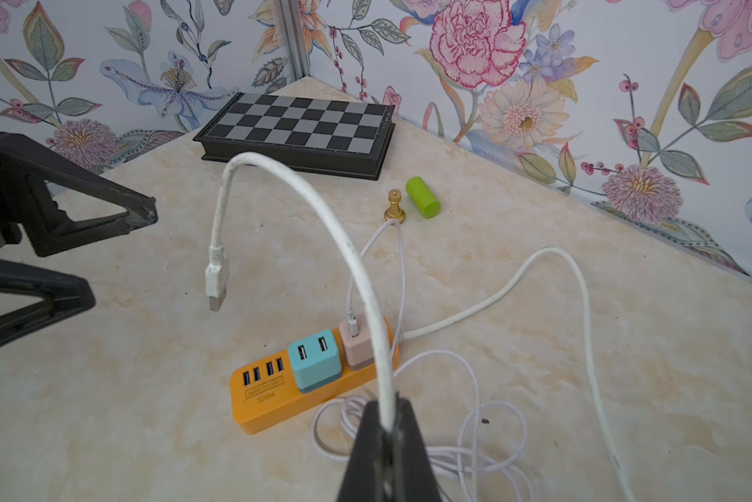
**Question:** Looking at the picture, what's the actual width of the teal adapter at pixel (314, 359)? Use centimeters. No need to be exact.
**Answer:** approximately 4 cm

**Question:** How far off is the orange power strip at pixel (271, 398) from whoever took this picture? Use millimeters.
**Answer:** approximately 312 mm

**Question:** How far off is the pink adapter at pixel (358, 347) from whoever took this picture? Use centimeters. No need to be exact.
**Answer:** approximately 30 cm

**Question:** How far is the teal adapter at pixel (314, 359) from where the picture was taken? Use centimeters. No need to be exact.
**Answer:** approximately 29 cm

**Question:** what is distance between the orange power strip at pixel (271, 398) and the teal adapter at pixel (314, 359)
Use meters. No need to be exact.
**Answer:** approximately 0.06 m

